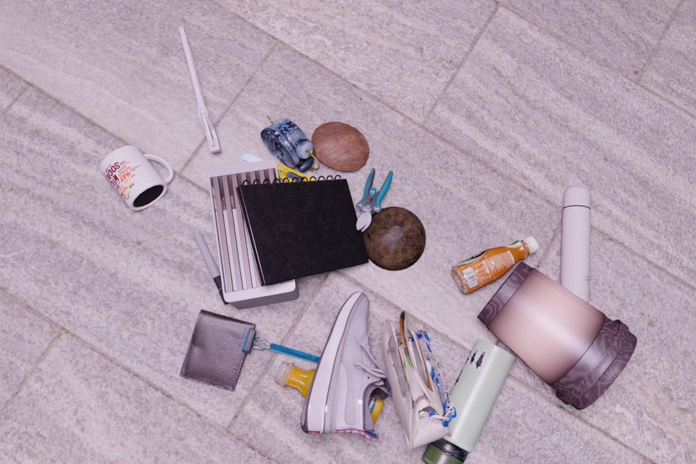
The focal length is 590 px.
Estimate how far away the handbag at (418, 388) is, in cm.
95.0
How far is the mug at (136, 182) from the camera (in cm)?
106.1
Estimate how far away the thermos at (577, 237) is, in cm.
111.6
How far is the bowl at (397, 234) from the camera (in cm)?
108.4
